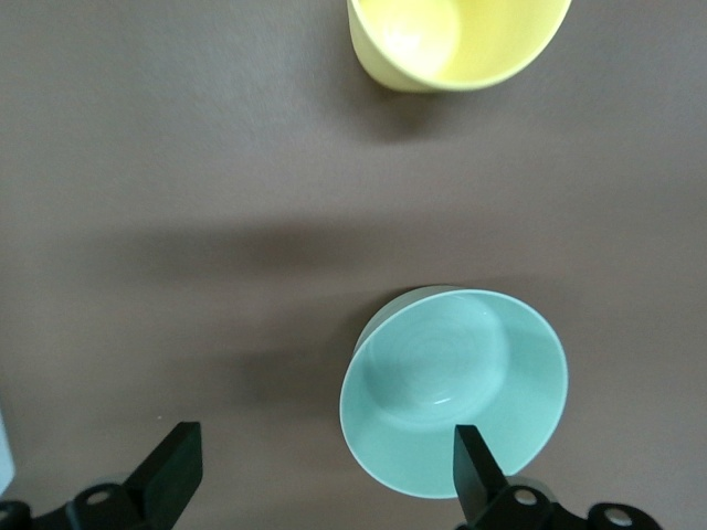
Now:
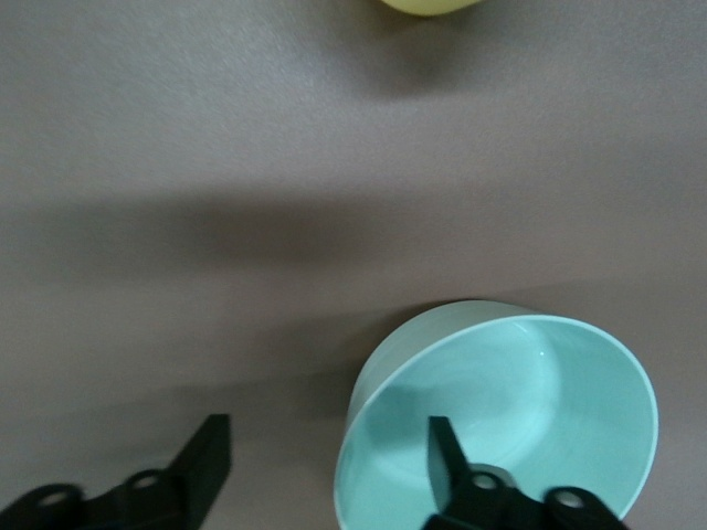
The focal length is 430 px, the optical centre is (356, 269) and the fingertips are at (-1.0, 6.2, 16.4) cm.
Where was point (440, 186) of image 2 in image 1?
[419, 203]
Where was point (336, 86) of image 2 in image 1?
[347, 135]
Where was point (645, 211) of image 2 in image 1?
[571, 224]
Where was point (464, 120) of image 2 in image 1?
[436, 159]
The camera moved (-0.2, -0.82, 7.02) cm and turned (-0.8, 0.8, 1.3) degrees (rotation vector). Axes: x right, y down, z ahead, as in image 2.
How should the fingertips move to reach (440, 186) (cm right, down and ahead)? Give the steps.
In image 1: (419, 203)
Lens distortion: small
With the camera's turn undone = (419, 203) rotated by (0.8, -0.8, -1.3) degrees = (411, 196)
Parallax in x = 411 − 440 = -29 px
Pixels from centre = 411 − 356 = 55 px
Depth = (focal length × move right − pixels from centre × move ahead) ÷ parallax = (430 × (-0.2) − 55 × 7.02) ÷ (-29) = (-86 − 386.1) ÷ (-29) = -472.1 ÷ (-29) = 16.3 cm
Right of the camera = (x − centre x) × depth ÷ focal length = (440 − 356) × 16.3 ÷ 430 = 3.2 cm
Down from the camera = (y − centre y) × depth ÷ focal length = (186 − 269) × 16.3 ÷ 430 = -3.1 cm
Offset = (right, down, depth) − fingertips = (3.2, -3.1, 16.3) − (-1.0, 6.2, 16.4) = (4.2, -9.3, -0.1) cm
Between the fingers? no
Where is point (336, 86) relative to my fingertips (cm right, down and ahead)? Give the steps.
In image 1: (347, 135)
Lens distortion: small
With the camera's turn undone = (347, 135) rotated by (0.8, -0.8, -1.3) degrees = (338, 129)
Parallax in y = 129 − 86 = 43 px
Pixels from centre = 129 − 269 = -140 px
Depth = (focal length × move down − pixels from centre × move ahead) ÷ parallax = (430 × (-0.82) − (-140) × 7.02) ÷ 43 = (-352.6 − (-982.8)) ÷ 43 = 630.2 ÷ 43 = 14.7 cm
Right of the camera = (x − centre x) × depth ÷ focal length = (336 − 356) × 14.7 ÷ 430 = -0.7 cm
Down from the camera = (y − centre y) × depth ÷ focal length = (86 − 269) × 14.7 ÷ 430 = -6.3 cm
Offset = (right, down, depth) − fingertips = (-0.7, -6.3, 14.7) − (-1.0, 6.2, 16.4) = (0.3, -12.5, -1.7) cm
Between the fingers? no
